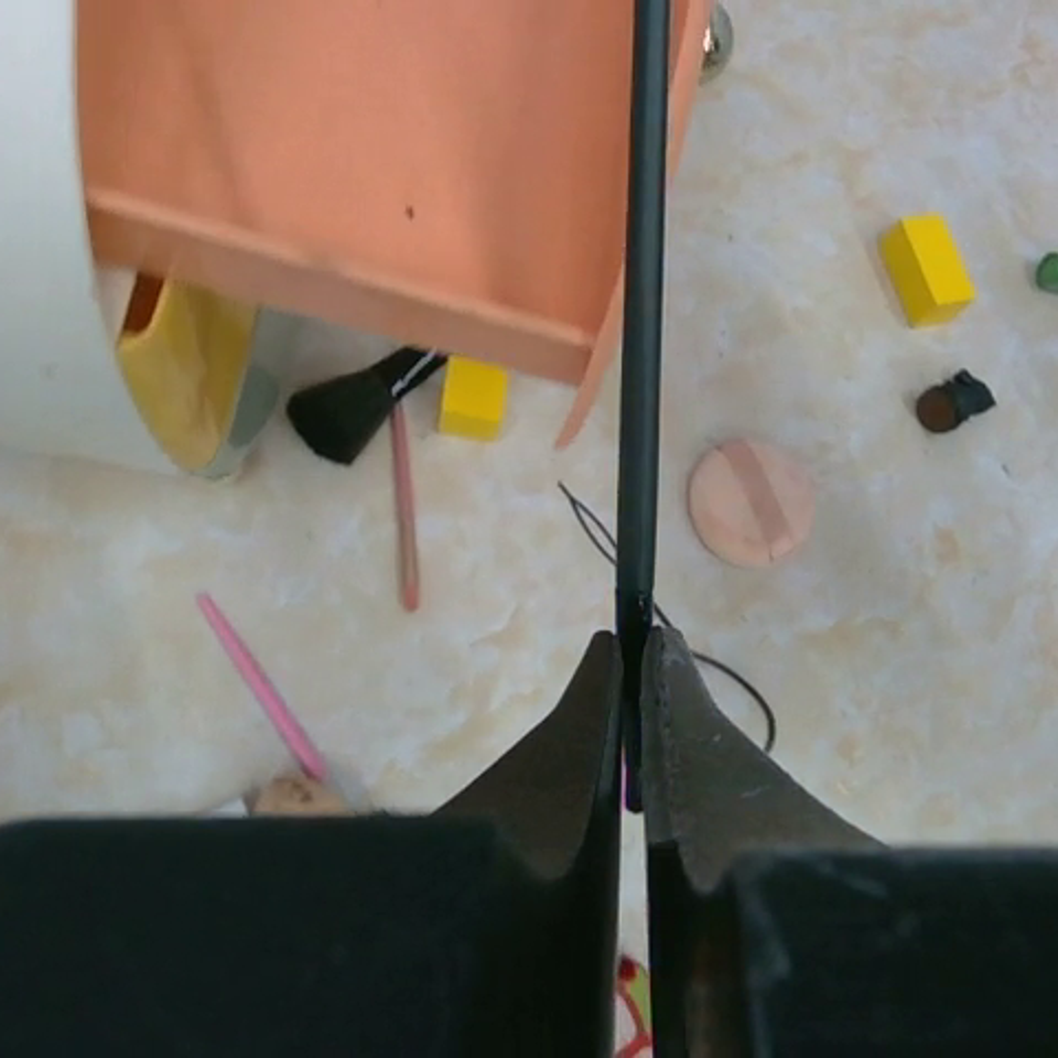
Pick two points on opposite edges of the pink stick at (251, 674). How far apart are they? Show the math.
True size ≈ 8.6 cm
Endpoints: (197, 595), (323, 778)
Size in pixels = √((323 − 197)² + (778 − 595)²) = 222 px
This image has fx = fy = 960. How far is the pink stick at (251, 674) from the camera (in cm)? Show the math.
Depth = focal length × true size ÷ size in pixels = 960 × 8.6 ÷ 222 = 37.2 cm
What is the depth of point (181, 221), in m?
0.196
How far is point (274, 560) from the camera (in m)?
0.379
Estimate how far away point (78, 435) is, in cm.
25.1
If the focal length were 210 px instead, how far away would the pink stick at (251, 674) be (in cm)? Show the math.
Depth = focal length × true size ÷ size in pixels = 210 × 8.6 ÷ 222 = 8.1 cm
